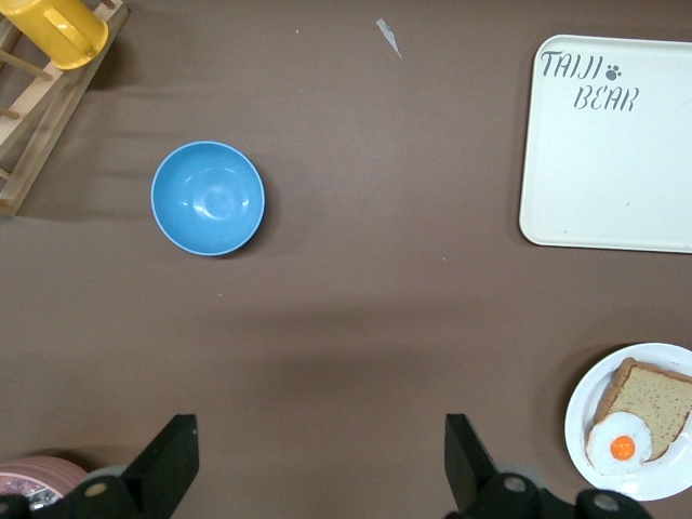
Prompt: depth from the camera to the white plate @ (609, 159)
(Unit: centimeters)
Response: 54.6 cm.

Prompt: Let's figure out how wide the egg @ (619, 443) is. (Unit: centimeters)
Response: I'd estimate 8.0 cm.

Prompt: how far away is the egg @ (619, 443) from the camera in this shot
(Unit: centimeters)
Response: That's 54.9 cm.

